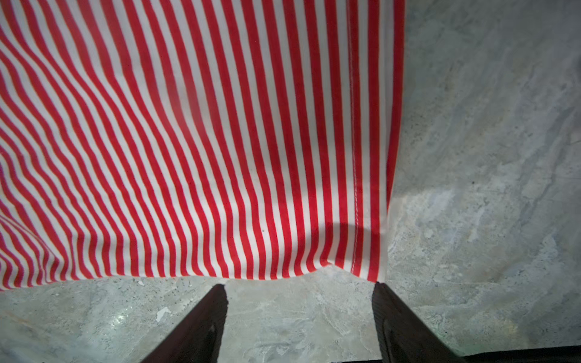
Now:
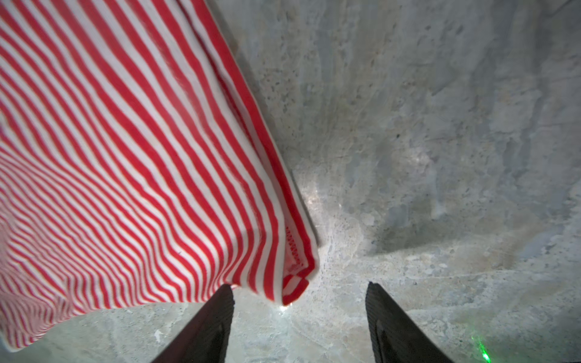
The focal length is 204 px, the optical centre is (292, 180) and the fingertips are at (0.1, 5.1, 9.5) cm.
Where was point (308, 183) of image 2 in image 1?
[400, 198]
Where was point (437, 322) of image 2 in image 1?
[437, 316]
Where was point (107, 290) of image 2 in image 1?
[138, 256]
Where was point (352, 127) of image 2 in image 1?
[449, 168]
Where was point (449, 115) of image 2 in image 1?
[505, 179]
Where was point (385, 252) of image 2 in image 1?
[427, 259]
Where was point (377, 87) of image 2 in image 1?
[475, 150]
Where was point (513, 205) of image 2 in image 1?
[514, 241]
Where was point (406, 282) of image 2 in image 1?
[431, 283]
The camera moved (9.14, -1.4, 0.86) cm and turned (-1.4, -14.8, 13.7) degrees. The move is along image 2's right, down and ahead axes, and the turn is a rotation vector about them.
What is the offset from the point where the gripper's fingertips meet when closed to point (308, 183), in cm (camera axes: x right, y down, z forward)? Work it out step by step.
In image 1: (400, 198)
Lens distortion: small
Without the rotation = (400, 198) rotated by (1.4, 14.8, -13.7) degrees = (481, 158)
Parallax in x = 481 - 308 = 173 px
Pixels from centre = 481 - 292 = 189 px
Depth = (focal length · move right - pixels from centre · move ahead) / parallax = (204 · 9.14 - 189 · 0.86) / 173 = (1864.56 - 162.54) / 173 = 1702.02 / 173 = 9.8 cm
Right of the camera = (x - centre x) · depth / focal length = (308 - 292) · 9.8 / 204 = 0.8 cm
Down from the camera = (y - centre y) · depth / focal length = (183 - 180) · 9.8 / 204 = 0.1 cm
Offset = (right, down, depth) - fingertips = (0.8, 0.1, 9.8) - (0.1, 5.1, 9.5) = (0.7, -5.0, 0.3) cm
Between the fingers? no
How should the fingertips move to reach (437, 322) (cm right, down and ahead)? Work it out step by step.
In image 1: (437, 316)
Lens distortion: small
Without the rotation = (437, 316) rotated by (1.4, 14.8, -13.7) degrees = (573, 292)
Parallax in x = 573 - 437 = 136 px
Pixels from centre = 573 - 292 = 281 px
Depth = (focal length · move right - pixels from centre · move ahead) / parallax = (204 · 9.14 - 281 · 0.86) / 136 = (1864.56 - 241.66) / 136 = 1622.9 / 136 = 11.9 cm
Right of the camera ≈ 8.4 cm
Down from the camera ≈ 7.8 cm
Offset = (right, down, depth) - fingertips = (8.4, 7.8, 11.9) - (0.1, 5.1, 9.5) = (8.3, 2.7, 2.4) cm
Between the fingers? no
